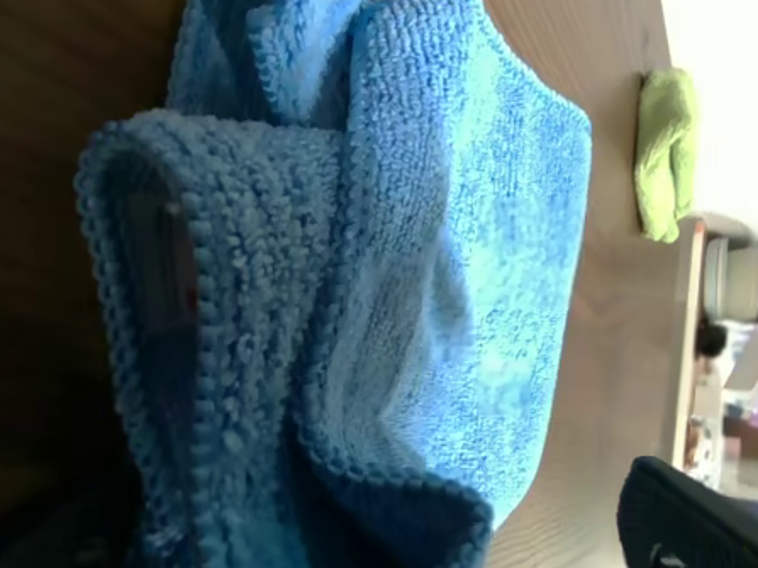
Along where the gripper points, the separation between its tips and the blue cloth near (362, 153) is 1.9 centimeters.
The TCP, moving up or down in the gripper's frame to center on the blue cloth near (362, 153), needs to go 5.2 centimeters up.
